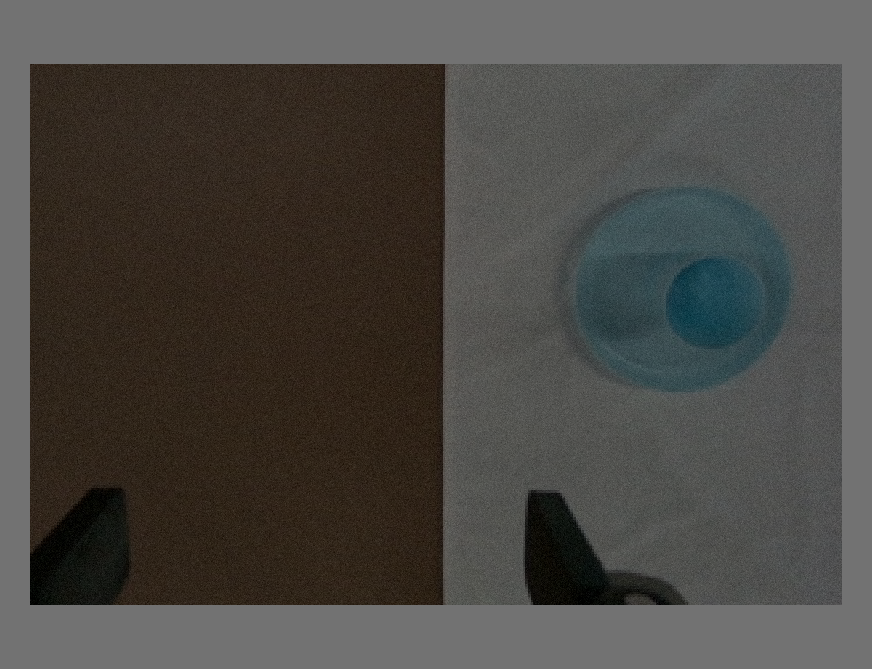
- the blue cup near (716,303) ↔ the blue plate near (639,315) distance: 64 millimeters
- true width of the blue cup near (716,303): 186 millimeters
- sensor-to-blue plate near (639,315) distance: 612 millimeters
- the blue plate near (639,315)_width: 188 millimeters
